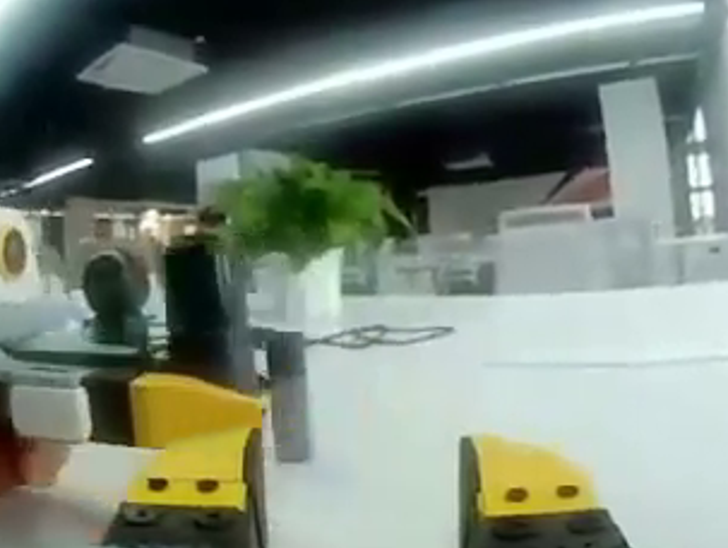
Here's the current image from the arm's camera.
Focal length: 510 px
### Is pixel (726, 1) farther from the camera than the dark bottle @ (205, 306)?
Yes

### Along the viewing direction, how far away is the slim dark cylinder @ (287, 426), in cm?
Around 30.2 cm

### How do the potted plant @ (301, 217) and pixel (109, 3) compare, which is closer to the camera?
The potted plant @ (301, 217)

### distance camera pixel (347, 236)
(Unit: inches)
Around 37.1 in

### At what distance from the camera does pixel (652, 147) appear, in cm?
Around 426.6 cm

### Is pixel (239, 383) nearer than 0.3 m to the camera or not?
Yes

